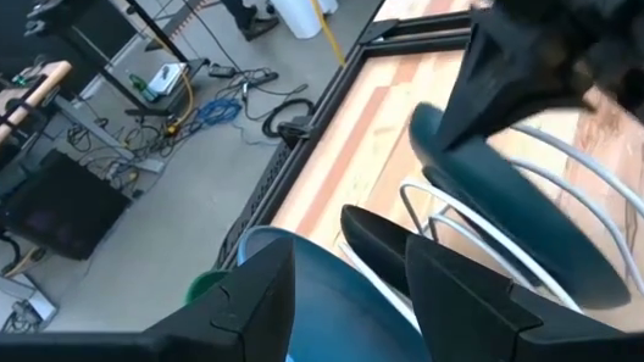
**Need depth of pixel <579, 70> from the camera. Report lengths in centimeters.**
19.0 centimeters from the camera.

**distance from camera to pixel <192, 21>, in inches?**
Around 165.1 inches.

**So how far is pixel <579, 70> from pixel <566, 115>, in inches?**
Around 13.6 inches, point to point.

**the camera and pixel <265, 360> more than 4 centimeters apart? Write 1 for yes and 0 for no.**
1

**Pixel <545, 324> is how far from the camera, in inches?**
Estimated at 2.3 inches.

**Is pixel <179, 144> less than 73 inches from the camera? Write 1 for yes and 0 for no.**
0

